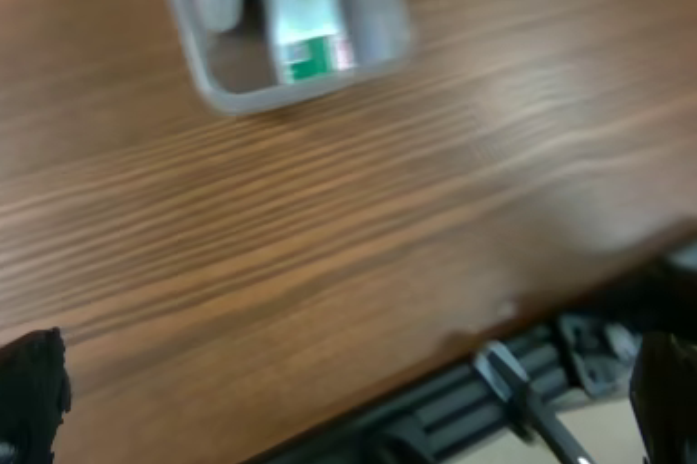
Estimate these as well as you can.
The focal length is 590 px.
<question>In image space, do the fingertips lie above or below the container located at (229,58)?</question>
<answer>below</answer>
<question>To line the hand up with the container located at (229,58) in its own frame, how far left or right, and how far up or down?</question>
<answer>9 cm left, then 5 cm down</answer>
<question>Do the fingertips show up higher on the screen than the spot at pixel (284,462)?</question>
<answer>yes</answer>
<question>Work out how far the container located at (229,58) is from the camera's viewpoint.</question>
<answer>43 cm</answer>
